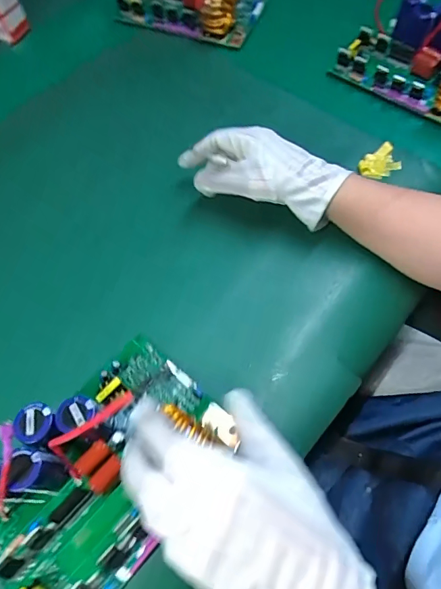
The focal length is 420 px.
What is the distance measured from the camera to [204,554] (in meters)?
0.242

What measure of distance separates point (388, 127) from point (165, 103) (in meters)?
0.271

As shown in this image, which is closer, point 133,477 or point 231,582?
point 231,582

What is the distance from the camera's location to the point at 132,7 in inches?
22.64

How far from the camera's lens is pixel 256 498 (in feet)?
0.793

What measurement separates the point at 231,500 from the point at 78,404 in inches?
5.58

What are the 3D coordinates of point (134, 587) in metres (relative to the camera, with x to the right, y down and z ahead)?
(-0.063, 0.217, 0.320)

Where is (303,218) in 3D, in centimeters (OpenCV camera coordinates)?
(8.1, -7.4, 40.4)

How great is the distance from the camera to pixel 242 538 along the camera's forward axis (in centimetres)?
23.8

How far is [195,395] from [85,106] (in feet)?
1.171

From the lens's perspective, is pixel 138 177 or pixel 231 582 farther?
pixel 138 177

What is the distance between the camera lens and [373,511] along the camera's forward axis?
1.355 feet

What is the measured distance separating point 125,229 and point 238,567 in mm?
362

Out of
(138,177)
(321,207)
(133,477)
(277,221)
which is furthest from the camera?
(138,177)

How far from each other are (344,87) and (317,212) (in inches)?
9.59

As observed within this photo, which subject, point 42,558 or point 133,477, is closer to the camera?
point 133,477

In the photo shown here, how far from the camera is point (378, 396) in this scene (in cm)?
50.7

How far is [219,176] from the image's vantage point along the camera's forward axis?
410 millimetres

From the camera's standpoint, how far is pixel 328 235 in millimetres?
426

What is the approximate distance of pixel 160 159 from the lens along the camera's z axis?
0.496 meters

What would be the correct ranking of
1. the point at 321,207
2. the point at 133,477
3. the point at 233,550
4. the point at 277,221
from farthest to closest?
1. the point at 277,221
2. the point at 321,207
3. the point at 133,477
4. the point at 233,550

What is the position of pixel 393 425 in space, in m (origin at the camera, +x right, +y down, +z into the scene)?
(0.193, 0.146, 0.467)

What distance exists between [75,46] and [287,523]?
68.5cm
